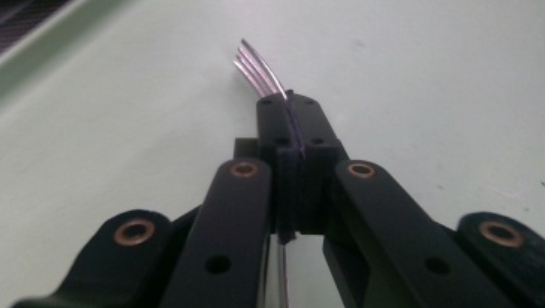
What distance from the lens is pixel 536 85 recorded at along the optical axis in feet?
0.547

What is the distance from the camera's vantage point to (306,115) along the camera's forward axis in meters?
0.097

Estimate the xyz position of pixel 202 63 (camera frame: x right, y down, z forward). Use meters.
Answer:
(-0.029, -0.037, 0.132)

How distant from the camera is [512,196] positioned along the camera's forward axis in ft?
0.487

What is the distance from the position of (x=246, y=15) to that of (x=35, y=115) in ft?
0.301

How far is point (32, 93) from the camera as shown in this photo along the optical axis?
11.5 cm

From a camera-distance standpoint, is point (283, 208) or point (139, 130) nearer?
point (283, 208)

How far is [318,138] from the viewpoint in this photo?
8.6 centimetres

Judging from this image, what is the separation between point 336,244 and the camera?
0.277ft

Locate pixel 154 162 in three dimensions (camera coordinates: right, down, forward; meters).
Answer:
(-0.044, 0.003, 0.120)

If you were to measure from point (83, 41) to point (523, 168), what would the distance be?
198 mm

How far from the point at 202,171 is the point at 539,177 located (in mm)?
154

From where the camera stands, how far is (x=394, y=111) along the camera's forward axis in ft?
0.479

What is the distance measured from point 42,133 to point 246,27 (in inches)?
3.53

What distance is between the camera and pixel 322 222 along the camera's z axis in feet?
0.290

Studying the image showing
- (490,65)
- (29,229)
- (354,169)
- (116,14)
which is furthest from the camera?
(490,65)

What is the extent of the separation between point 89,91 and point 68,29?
24 mm

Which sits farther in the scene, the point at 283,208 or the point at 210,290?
the point at 283,208

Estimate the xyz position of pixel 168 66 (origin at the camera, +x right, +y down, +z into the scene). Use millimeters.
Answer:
(-42, -35, 129)

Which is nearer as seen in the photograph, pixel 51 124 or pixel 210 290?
pixel 210 290

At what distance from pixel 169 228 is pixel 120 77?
84 mm

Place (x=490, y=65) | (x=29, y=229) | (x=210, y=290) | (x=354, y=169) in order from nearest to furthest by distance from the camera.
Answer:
(x=210, y=290) → (x=354, y=169) → (x=29, y=229) → (x=490, y=65)

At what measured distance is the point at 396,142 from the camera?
14.3cm
